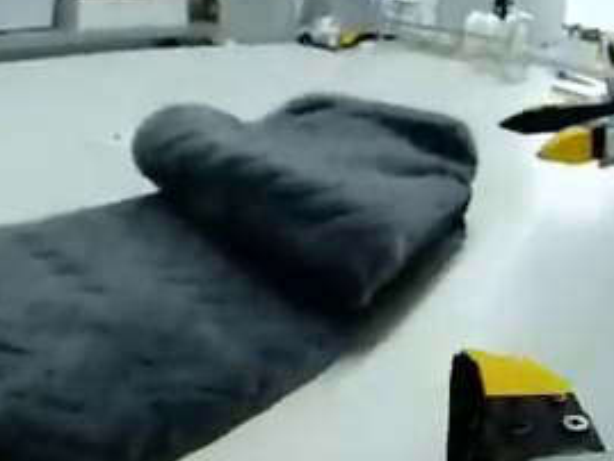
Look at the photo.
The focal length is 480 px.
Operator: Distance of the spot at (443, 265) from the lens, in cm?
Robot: 29.0cm
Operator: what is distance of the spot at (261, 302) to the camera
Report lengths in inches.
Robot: 8.6in
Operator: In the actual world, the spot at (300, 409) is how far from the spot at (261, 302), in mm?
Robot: 57mm
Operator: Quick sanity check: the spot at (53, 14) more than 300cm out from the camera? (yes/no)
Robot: no
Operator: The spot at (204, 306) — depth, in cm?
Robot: 20.7cm
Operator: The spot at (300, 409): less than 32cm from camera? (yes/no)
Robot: yes
